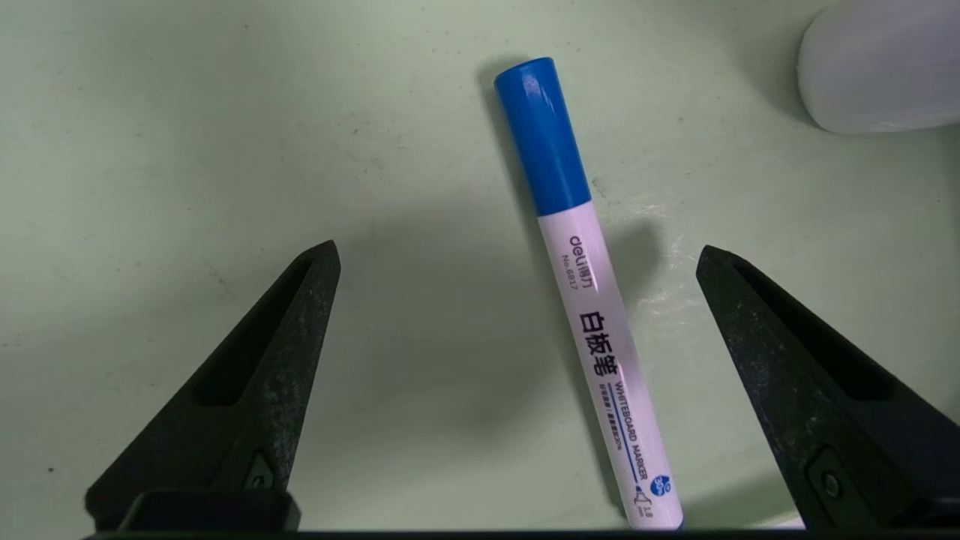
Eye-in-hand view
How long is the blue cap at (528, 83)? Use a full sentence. Measured end to end, the blue cap at (528, 83) is approximately 1.5 inches.
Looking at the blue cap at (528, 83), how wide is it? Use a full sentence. The real width of the blue cap at (528, 83) is roughly 0.6 inches.
